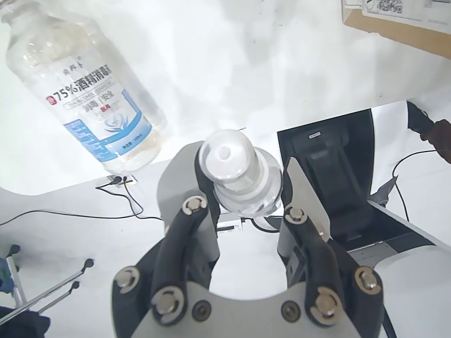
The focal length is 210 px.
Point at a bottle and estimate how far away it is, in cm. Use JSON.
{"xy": [52, 54], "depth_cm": 15.0}
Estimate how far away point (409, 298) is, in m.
0.304
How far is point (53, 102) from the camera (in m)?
0.163
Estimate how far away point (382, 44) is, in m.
0.222
